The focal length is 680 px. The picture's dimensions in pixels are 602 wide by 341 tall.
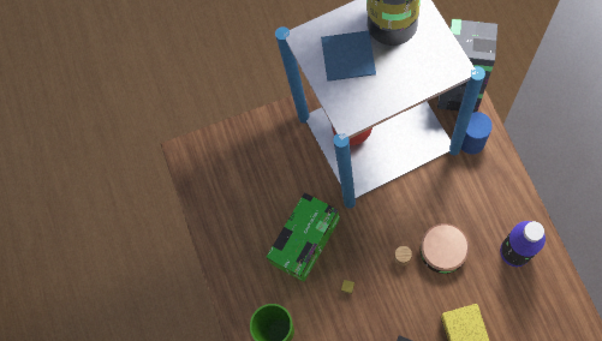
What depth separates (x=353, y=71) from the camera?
3.202ft

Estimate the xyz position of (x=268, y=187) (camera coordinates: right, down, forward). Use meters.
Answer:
(-0.059, 0.032, 1.272)

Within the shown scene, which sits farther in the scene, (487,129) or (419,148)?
(419,148)

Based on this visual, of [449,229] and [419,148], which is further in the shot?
[419,148]

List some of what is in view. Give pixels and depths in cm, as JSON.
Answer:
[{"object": "tile", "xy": [347, 55], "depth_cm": 98.5}, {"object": "cup", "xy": [272, 325], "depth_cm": 118.5}, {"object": "can", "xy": [443, 247], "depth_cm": 116.4}, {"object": "sponge", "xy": [468, 336], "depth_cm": 110.6}]

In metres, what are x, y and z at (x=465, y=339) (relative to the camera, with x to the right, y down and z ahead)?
(0.273, 0.281, 1.105)

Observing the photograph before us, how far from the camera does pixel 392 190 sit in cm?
124.4

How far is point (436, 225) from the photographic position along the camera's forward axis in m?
1.182

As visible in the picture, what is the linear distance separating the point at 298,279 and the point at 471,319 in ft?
1.014

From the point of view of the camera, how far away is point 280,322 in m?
1.185

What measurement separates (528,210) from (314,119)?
43.4 cm

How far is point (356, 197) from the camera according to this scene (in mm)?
1236

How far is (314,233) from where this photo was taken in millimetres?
1163

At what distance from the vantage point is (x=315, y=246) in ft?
3.792

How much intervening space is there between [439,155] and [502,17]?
1280 millimetres

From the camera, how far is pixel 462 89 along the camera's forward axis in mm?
1192

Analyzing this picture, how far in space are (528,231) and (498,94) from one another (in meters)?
1.286
